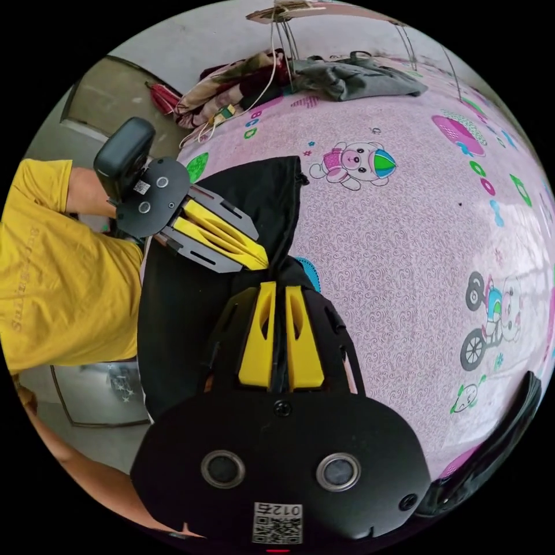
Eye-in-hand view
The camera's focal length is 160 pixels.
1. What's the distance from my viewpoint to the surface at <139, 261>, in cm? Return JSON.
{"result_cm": 50.7}
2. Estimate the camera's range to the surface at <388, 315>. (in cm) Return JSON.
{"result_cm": 20.0}
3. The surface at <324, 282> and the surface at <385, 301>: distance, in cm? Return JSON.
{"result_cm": 9.8}
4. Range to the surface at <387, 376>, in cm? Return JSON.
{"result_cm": 18.6}
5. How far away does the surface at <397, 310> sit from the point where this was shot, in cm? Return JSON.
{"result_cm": 19.5}
